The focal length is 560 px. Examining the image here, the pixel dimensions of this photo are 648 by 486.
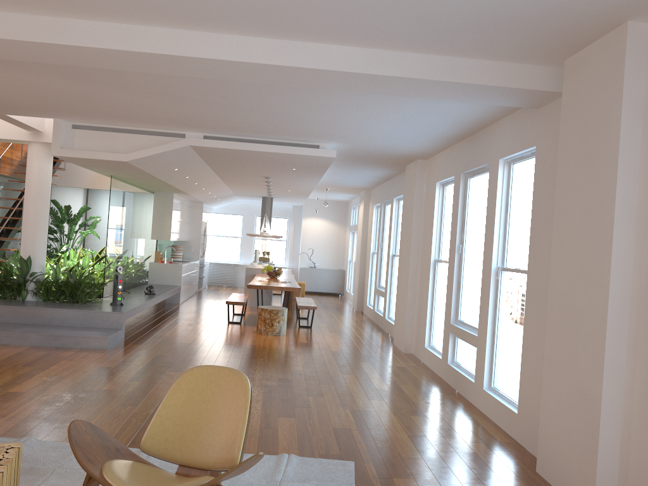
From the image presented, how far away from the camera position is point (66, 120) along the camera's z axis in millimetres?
6765

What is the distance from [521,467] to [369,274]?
26.7 ft

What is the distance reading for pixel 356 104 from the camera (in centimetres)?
501

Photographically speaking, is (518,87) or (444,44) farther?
(518,87)

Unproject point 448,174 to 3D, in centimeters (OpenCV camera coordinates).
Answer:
(149, -82, 674)

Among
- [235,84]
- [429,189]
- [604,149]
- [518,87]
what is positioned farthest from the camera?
[429,189]

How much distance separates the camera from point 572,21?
319 cm

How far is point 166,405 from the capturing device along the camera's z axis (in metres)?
2.93

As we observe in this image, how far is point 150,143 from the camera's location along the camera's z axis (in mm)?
6928

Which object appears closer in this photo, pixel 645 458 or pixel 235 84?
pixel 645 458

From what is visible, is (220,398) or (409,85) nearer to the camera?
(220,398)

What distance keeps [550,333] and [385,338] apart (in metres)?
5.30

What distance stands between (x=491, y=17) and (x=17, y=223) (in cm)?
867

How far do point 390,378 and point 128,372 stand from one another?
278cm

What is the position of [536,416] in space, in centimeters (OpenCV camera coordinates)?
(156, 127, 411)

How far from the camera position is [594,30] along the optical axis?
129 inches

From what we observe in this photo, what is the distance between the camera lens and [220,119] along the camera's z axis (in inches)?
239

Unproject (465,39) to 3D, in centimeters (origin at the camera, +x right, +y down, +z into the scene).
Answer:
(90, -129, 356)

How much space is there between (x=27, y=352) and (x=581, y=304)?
224 inches

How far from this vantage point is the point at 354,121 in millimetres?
5731

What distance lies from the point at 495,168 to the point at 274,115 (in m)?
2.23

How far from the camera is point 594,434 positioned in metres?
3.17

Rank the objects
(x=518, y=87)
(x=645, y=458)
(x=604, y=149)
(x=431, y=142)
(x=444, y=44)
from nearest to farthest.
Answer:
(x=645, y=458), (x=604, y=149), (x=444, y=44), (x=518, y=87), (x=431, y=142)
